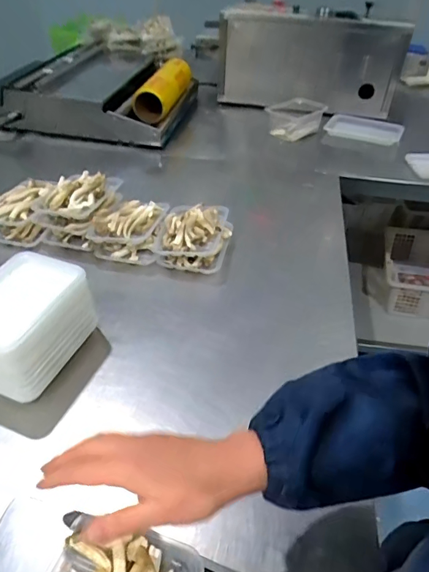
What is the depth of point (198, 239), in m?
0.783
